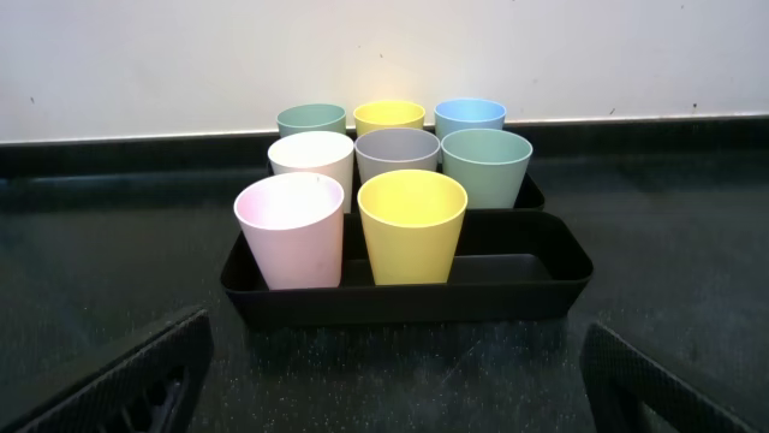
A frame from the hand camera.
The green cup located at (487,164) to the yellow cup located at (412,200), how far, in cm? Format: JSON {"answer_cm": 8.1}
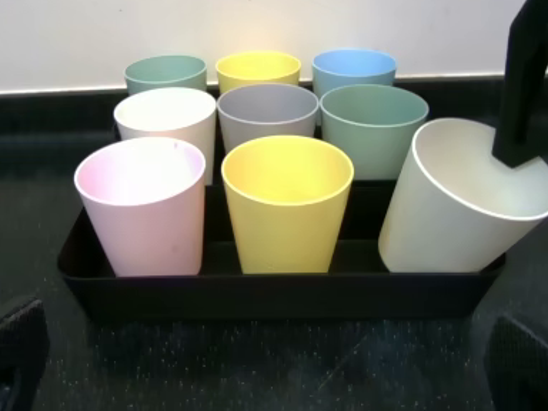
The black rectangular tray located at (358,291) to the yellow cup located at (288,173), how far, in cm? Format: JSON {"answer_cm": 8.7}
